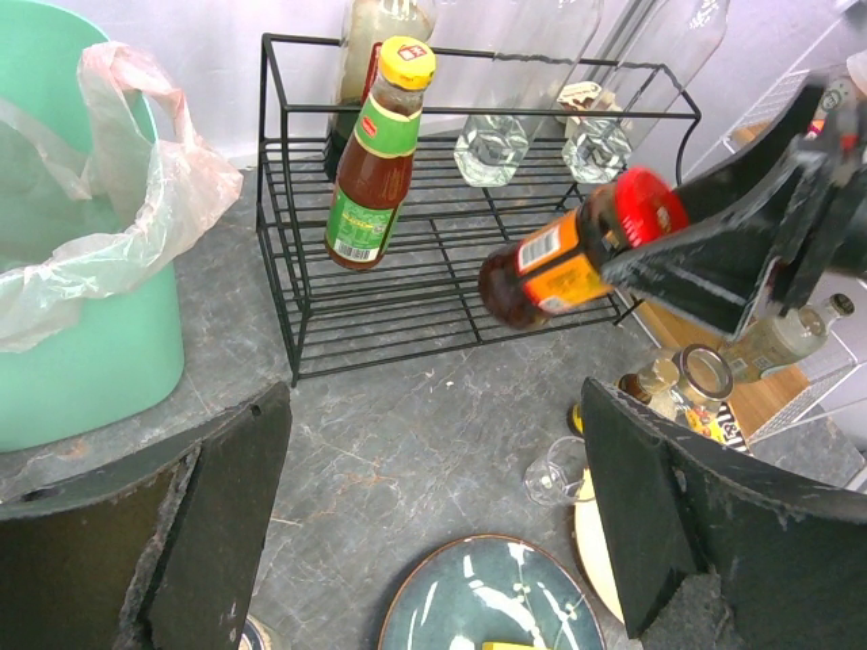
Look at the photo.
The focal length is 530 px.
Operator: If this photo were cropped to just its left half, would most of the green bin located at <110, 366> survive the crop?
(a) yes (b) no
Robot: a
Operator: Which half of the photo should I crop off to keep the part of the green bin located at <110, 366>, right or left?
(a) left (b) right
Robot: b
